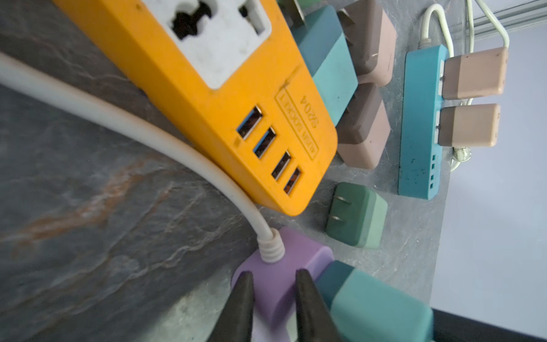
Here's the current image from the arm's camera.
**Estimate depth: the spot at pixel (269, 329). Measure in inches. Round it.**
4 in, roughly.

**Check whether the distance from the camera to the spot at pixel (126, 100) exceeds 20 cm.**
No

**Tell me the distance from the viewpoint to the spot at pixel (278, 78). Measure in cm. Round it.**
About 8 cm from the camera.

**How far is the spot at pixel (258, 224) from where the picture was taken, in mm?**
The depth is 102 mm.

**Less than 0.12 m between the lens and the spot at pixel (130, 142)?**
Yes

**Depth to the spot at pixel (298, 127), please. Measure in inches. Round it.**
3 in from the camera.

